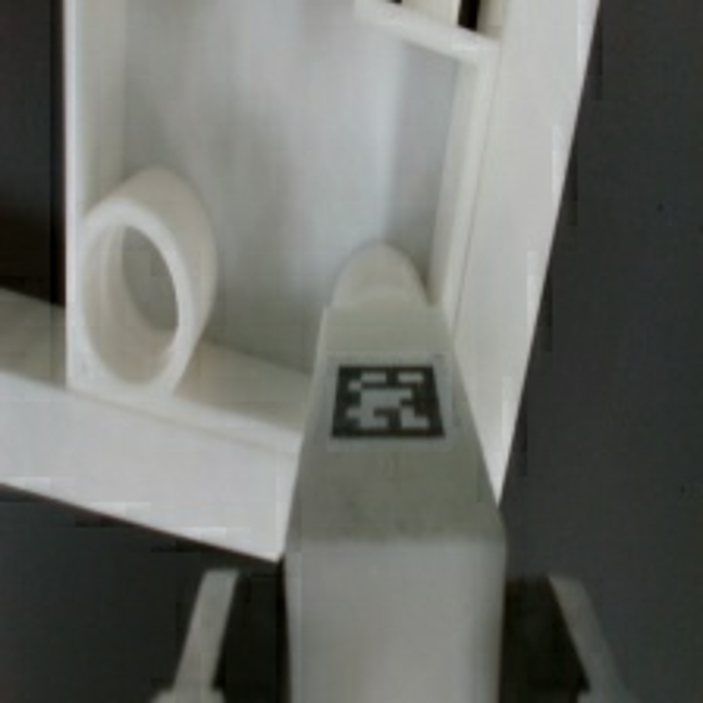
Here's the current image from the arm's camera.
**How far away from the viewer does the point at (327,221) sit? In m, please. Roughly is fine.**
About 0.15 m from the camera.

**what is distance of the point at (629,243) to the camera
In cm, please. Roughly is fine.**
Its depth is about 16 cm.

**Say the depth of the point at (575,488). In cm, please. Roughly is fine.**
Estimated at 17 cm.

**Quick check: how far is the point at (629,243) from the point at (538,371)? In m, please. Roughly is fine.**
Best guess: 0.04 m.

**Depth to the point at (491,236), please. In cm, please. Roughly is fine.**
Maybe 13 cm.

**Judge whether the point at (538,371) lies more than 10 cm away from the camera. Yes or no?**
Yes.

